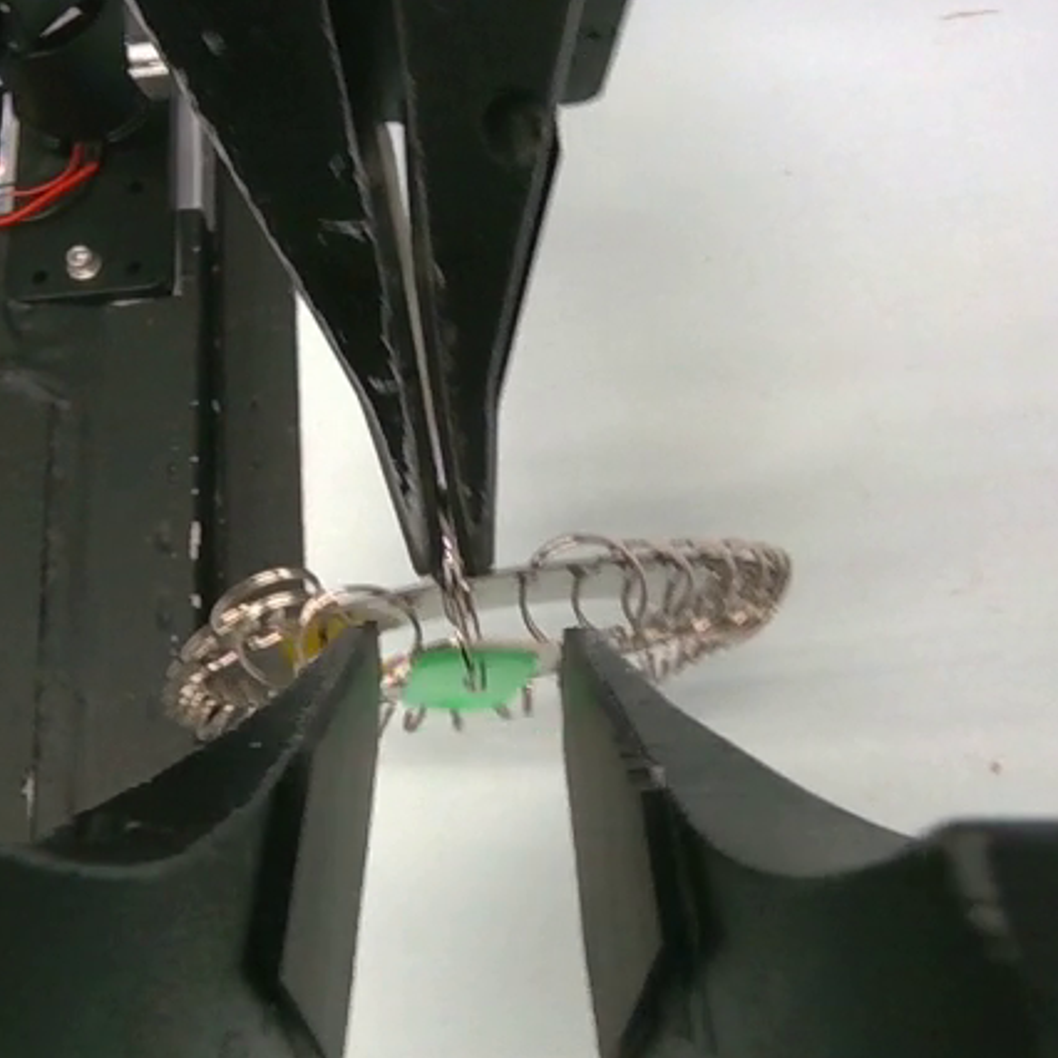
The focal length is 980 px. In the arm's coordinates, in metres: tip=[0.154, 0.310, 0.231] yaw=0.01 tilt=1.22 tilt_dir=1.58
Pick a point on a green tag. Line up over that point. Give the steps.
Green tag: at (435, 684)
Where the gripper would land: (473, 667)
Offset right in the image ≈ -0.007 m
Offset up in the image ≈ -0.001 m
Image right, in the arm's axes = (cos(yaw), sin(yaw)) = (cos(0.01), sin(0.01)) = (1.000, 0.010)
Image up, in the arm's axes = (-sin(yaw), cos(yaw)) = (-0.010, 1.000)
Move = offset right × image right + offset up × image up = -0.007 × (1.000, 0.010) + (-0.001) × (-0.010, 1.000) = (-0.007, -0.001) m
Goal = tip + move = (0.154, 0.310) + (-0.007, -0.001) = (0.147, 0.309) m
Length of the move = √((-0.007)² + (-0.001)²) = 0.007 m
Lined up before moving (within 0.02 m)? 0.007 < 0.02, so yes
